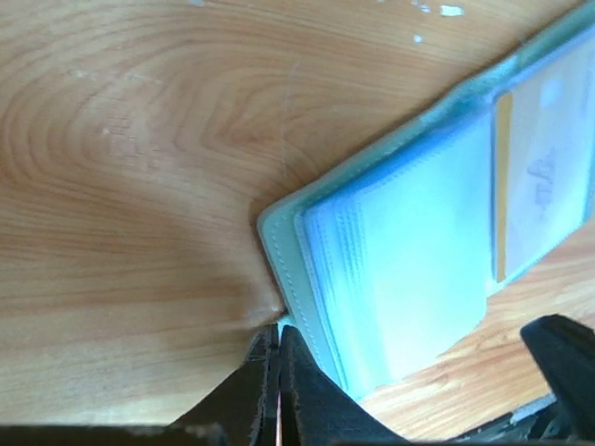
Prompt: Would the horizontal pixel coordinate of the centre be smaller than that of the card holder at 440,212?
1. yes 2. no
Response: 1. yes

Prompt: If you read the photo like a line of Hebrew text, does the tan credit card at 546,110 come before or after the middle?
1. after 2. before
Response: 2. before

